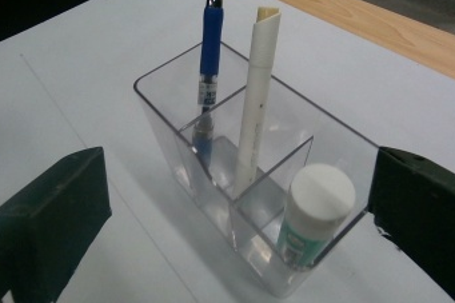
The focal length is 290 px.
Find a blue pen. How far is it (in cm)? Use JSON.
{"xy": [210, 43], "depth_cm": 14.7}
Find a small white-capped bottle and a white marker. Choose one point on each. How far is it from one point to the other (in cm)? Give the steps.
Small white-capped bottle: pixel (316, 206), depth ≈ 11.4 cm
White marker: pixel (258, 88), depth ≈ 15.2 cm
Difference in the image plane ≈ 5.6 cm
Depth difference = 15.2 - 11.4 = 3.8 cm
Straight-line distance = √(difference in the image plane² + depth difference²) = √(5.6² + 3.8²) = 6.8 cm
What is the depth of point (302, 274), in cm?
11.4
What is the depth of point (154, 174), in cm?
24.5
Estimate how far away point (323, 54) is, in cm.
31.2
